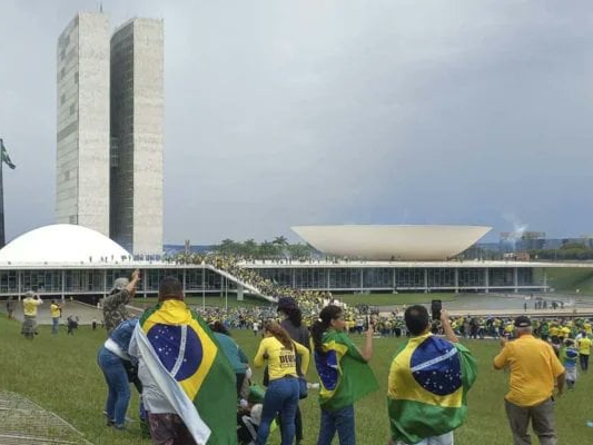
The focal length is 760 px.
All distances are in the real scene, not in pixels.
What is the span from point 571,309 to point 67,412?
135ft

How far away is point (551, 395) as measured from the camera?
23.4 ft

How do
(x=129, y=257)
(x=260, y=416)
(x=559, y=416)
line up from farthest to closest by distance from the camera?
(x=129, y=257) → (x=559, y=416) → (x=260, y=416)

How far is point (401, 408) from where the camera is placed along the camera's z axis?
5276 mm

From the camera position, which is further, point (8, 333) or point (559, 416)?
point (8, 333)

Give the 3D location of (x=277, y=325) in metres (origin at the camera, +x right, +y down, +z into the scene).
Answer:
(-0.17, 0.94, 6.88)

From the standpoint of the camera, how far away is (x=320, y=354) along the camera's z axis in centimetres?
648

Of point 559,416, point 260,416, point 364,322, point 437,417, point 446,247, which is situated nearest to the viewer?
point 437,417

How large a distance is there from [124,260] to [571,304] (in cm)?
3125

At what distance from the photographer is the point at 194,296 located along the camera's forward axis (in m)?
53.3

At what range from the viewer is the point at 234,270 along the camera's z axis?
50.5m

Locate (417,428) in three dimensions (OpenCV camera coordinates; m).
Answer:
(0.83, 1.42, 5.20)

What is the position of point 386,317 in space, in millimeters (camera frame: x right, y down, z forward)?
(4237, 4476, 35625)

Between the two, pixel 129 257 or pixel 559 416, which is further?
pixel 129 257

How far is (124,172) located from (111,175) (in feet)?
9.29

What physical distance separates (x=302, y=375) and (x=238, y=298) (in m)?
42.6

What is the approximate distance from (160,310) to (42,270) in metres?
49.2

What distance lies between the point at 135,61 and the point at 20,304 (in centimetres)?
3297

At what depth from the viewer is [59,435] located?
22.2ft

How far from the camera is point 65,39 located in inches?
2948

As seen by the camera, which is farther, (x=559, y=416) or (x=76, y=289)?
(x=76, y=289)

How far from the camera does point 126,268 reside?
52.6 m

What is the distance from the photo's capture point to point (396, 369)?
526 cm
